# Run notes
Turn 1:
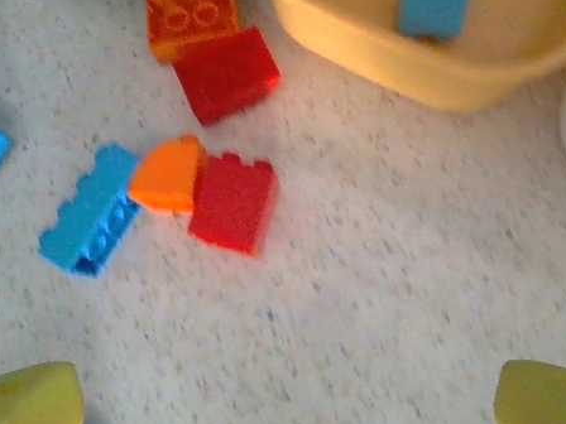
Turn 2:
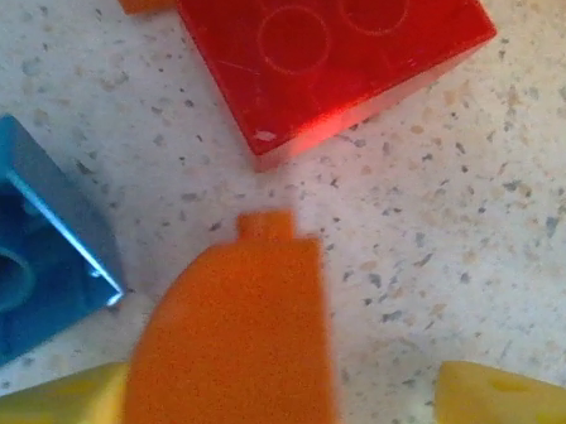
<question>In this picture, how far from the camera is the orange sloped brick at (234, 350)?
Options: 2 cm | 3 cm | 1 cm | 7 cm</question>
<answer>7 cm</answer>
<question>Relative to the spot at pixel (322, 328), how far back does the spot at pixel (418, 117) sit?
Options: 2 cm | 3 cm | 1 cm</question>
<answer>3 cm</answer>
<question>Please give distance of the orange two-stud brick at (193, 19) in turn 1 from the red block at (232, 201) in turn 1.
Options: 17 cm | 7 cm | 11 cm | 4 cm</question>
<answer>11 cm</answer>
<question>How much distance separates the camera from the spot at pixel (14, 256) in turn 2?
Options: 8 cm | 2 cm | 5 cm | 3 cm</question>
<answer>8 cm</answer>
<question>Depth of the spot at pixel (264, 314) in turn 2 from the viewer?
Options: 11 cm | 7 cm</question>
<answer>7 cm</answer>
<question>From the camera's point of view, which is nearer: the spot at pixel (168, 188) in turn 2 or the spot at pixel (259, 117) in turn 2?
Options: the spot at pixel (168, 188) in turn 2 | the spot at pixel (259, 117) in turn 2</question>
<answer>the spot at pixel (259, 117) in turn 2</answer>
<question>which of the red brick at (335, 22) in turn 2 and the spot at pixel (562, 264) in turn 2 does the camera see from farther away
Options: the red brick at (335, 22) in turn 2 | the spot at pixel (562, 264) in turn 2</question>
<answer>the spot at pixel (562, 264) in turn 2</answer>
